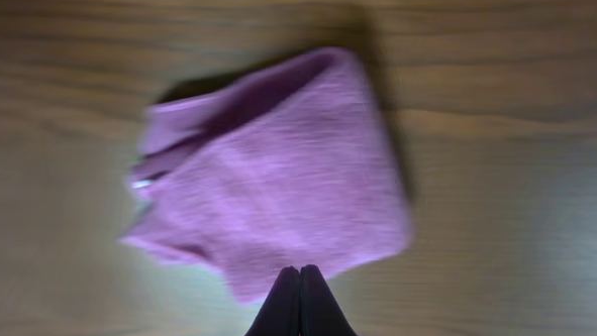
The cloth @ column 277, row 187 from the surface at column 310, row 232, distance (millimeters)?
36
The surface at column 189, row 70 to the surface at column 246, row 100, how far (millimeters)?
40
Find the depth of the cloth @ column 277, row 187. Use millimeters.
184
Which one is less deep in the scene, the surface at column 399, row 119 or the surface at column 417, row 264?
surface at column 399, row 119
Looking at this photo, what's the depth of the surface at column 583, row 142 (millimeters)?
204
If I drew a straight line from the surface at column 261, row 212 to the surface at column 583, row 142, how long would it be (millimeters)?
204
From where this photo was taken, how far away is the surface at column 246, row 100 (millimeters)?
191
What's the depth to the surface at column 261, row 212 (millimeters)?
194
